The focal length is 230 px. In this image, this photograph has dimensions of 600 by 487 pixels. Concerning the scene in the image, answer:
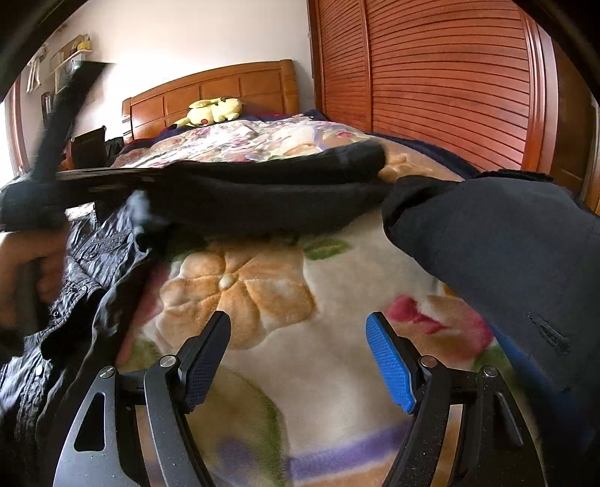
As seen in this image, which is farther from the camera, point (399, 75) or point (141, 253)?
point (399, 75)

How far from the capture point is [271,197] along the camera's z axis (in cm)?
23.2

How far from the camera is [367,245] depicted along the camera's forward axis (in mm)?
244

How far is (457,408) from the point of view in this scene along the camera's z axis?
99 millimetres

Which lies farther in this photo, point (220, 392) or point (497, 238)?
point (220, 392)

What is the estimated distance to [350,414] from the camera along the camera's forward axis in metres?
0.113

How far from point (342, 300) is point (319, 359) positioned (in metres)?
0.058

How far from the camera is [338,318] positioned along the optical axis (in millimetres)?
176

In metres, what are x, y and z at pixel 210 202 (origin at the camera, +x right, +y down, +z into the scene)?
(-0.090, -0.054, 0.219)

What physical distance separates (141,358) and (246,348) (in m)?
0.097

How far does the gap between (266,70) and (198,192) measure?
1.755 m

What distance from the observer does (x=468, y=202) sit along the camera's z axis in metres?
0.122

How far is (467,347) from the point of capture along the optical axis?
128mm

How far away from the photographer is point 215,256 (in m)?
0.252

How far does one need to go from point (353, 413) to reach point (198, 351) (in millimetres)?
97

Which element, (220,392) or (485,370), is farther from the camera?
(220,392)

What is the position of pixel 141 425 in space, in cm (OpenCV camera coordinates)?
(-11.4, 12.2, 10.3)

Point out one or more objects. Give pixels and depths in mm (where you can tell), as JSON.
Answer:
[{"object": "yellow plush toy", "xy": [214, 111], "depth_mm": 1249}, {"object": "raised sleeve", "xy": [263, 195], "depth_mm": 230}, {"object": "slatted wooden wardrobe", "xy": [443, 75]}, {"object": "blanket", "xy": [263, 292], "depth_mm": 208}, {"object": "wooden headboard", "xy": [225, 90], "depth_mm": 1345}, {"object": "wall shelf", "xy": [71, 64]}]
